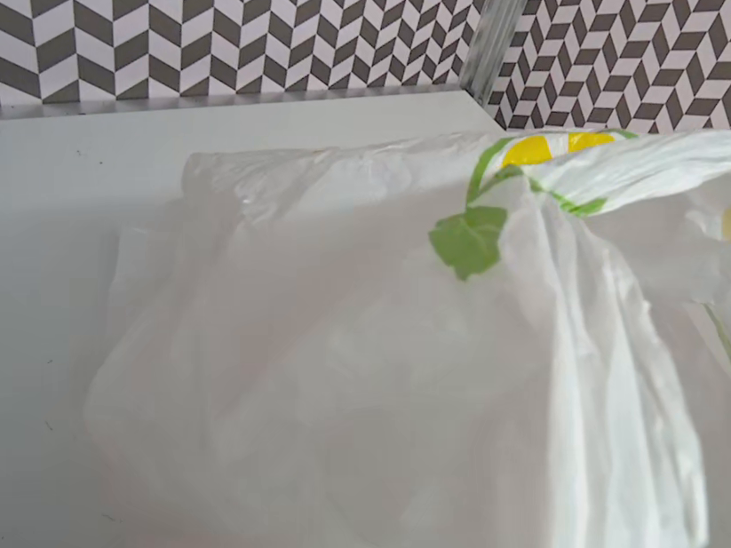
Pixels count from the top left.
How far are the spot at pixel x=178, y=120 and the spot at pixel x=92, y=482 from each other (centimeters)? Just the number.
29
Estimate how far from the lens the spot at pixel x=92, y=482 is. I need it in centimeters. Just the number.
34
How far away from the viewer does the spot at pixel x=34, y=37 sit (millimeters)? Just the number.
497
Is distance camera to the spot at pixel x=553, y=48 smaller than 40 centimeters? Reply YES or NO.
NO.
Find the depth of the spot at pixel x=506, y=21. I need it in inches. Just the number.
27
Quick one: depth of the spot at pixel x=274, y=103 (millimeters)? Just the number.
621
